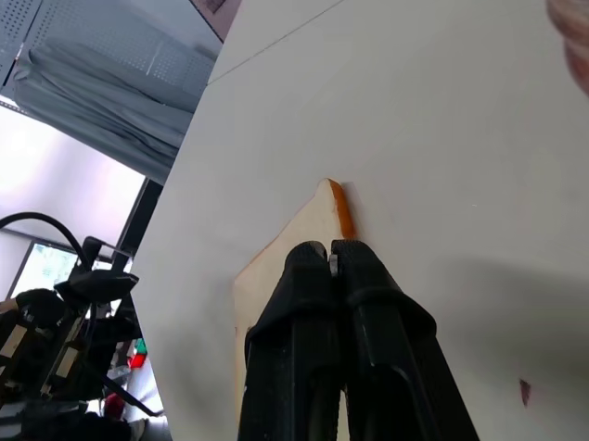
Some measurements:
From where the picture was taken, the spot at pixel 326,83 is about 279 millimetres away.
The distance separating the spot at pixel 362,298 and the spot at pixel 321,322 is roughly 9 millimetres.
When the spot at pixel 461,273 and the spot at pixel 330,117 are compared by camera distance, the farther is the spot at pixel 330,117.
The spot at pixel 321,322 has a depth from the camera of 61 millimetres.
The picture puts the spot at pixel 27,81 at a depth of 1182 millimetres.
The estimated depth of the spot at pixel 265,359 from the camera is 62 millimetres.
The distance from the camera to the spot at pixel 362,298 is 66 millimetres.
